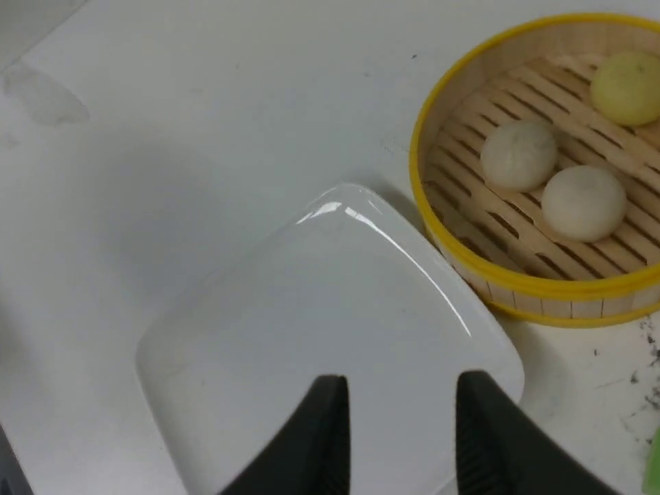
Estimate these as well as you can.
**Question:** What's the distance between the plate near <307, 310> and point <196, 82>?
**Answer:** 31.3cm

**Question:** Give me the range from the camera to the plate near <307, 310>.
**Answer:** 48.8cm

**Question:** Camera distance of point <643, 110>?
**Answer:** 41.5cm

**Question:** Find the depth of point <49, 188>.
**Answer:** 67.1cm

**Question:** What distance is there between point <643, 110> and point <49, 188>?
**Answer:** 56.5cm

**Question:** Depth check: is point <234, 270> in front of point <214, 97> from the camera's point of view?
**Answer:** yep

